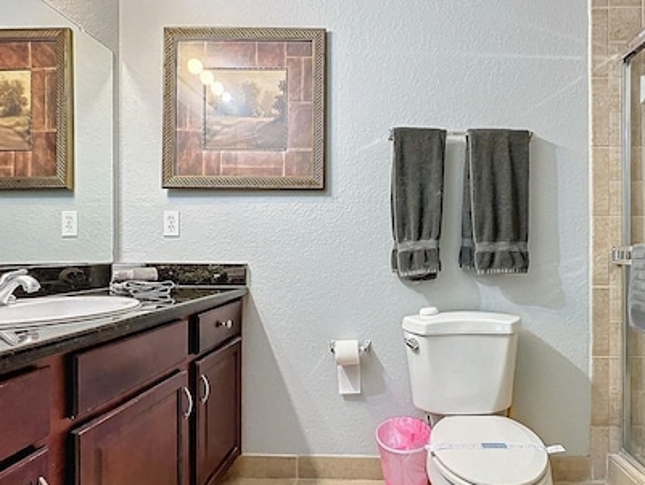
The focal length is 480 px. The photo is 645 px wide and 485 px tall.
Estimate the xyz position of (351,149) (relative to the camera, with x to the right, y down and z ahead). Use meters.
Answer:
(0.13, -0.38, 1.97)

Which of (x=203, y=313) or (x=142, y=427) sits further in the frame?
(x=203, y=313)

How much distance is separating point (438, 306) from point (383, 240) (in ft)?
1.14

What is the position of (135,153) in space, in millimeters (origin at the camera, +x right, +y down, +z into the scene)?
(-742, -361, 2101)

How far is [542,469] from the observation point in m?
1.17

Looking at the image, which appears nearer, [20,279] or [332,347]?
[20,279]

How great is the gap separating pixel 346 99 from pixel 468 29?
1.87ft

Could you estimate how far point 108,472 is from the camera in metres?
1.13

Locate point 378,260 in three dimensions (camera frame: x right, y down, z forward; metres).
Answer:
(0.24, 0.07, 1.95)

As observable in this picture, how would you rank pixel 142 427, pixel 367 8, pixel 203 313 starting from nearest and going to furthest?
pixel 142 427 → pixel 203 313 → pixel 367 8

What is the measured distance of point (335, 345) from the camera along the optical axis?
6.23 ft

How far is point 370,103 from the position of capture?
1955 mm

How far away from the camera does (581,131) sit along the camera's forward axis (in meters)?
1.83

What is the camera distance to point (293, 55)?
6.47 ft

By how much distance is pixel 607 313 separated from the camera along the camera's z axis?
181 cm

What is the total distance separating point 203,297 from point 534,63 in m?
1.55

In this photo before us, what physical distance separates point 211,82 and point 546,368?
5.82ft

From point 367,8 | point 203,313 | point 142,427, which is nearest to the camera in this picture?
point 142,427

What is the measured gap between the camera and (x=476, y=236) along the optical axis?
1.81m

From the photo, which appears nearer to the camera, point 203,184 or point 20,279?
point 20,279

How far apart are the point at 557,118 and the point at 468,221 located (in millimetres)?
560

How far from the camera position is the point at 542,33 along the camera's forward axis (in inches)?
73.0

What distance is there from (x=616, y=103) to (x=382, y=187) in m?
1.01
